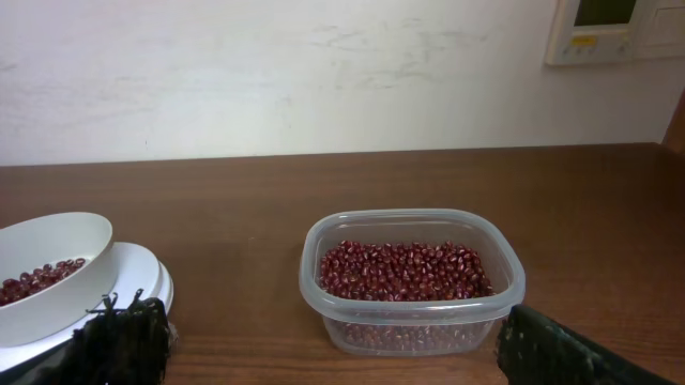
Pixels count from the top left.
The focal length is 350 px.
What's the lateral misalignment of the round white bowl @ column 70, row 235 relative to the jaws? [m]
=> 0.250 m to the left
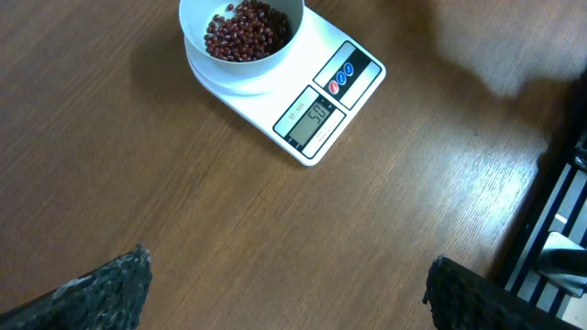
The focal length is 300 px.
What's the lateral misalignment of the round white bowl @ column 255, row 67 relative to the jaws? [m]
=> 0.037 m to the left
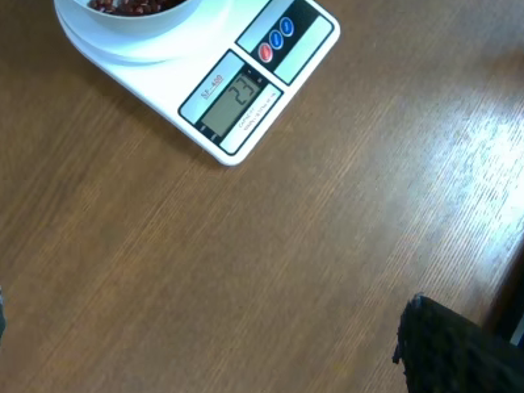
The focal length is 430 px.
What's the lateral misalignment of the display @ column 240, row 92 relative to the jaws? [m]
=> 0.025 m to the right
